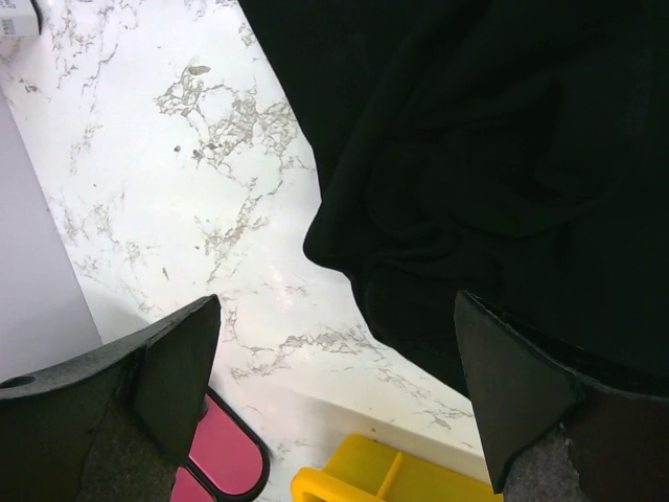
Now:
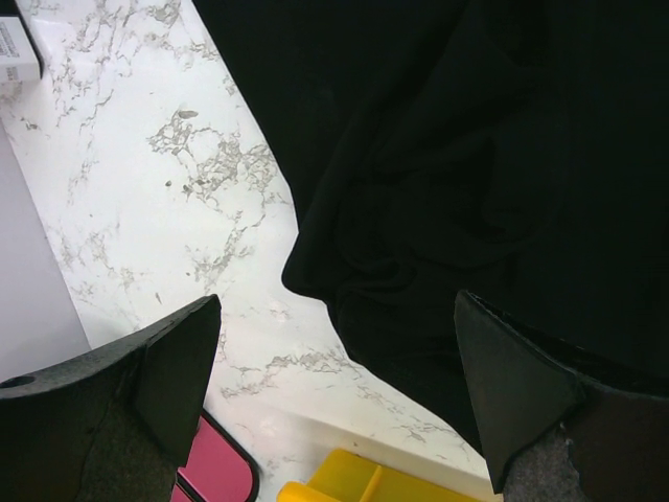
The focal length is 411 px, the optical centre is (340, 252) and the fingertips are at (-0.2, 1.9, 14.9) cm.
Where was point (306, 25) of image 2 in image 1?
out of view
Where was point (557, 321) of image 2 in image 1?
[614, 298]
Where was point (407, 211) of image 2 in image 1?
[447, 173]
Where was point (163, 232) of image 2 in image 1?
[171, 202]
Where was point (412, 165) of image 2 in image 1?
[457, 119]
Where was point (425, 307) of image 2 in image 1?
[464, 281]
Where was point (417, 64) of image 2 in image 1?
out of view
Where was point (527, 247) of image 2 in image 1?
[584, 214]
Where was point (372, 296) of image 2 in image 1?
[407, 267]
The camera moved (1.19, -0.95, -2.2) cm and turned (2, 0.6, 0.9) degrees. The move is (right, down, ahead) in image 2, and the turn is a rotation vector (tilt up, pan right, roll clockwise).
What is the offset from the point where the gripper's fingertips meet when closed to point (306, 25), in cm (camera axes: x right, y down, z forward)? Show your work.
In image 1: out of view, so can't triangulate
Depth by eye ≈ 21.0 cm
Right of the camera = (x - centre x) * depth / focal length = (306 - 340) * 21.0 / 411 = -1.7 cm
Down from the camera = (y - centre y) * depth / focal length = (25 - 252) * 21.0 / 411 = -11.6 cm
From the fingertips = (right, down, depth) - fingertips = (-1.7, -11.6, 21.0) - (-0.2, 1.9, 14.9) = (-1.5, -13.5, 6.1) cm
Between the fingers? no
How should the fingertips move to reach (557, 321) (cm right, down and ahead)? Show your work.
In image 1: (614, 298)
Lens distortion: small
Corrected for the turn = (614, 298) rotated by (-2, -0.6, -0.9) degrees = (610, 308)
Parallax in x = 610 - 557 = 53 px
Pixels from centre = 610 - 340 = 270 px
Depth = (focal length * move right - pixels from centre * move ahead) / parallax = (411 * 1.19 - 270 * (-2.2)) / 53 = (489.09 - (-594)) / 53 = 1083.09 / 53 = 20.4 cm
Right of the camera = (x - centre x) * depth / focal length = (557 - 340) * 20.4 / 411 = 10.8 cm
Down from the camera = (y - centre y) * depth / focal length = (321 - 252) * 20.4 / 411 = 3.4 cm
From the fingertips = (right, down, depth) - fingertips = (10.8, 3.4, 20.4) - (-0.2, 1.9, 14.9) = (11.0, 1.5, 5.5) cm
Between the fingers? no
